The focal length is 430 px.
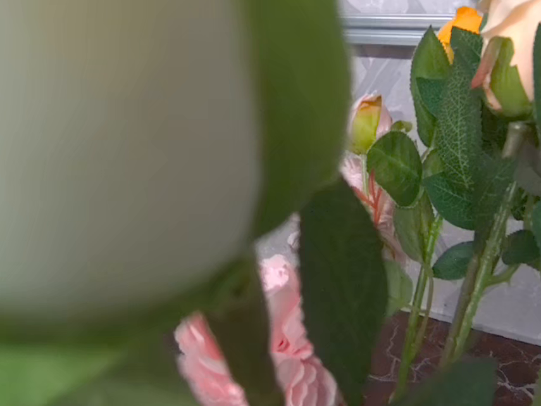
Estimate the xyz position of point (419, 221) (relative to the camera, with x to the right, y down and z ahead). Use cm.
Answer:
(7.8, 0.9, 21.3)

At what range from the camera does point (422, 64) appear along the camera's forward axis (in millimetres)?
215

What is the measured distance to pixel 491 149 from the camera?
0.559ft

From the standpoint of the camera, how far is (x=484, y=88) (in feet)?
0.527

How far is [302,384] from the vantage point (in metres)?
0.159

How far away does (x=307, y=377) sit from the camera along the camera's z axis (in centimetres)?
16.0

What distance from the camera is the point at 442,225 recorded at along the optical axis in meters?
0.209

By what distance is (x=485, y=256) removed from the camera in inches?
6.95

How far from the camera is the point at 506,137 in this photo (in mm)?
161

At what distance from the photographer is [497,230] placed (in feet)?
0.551
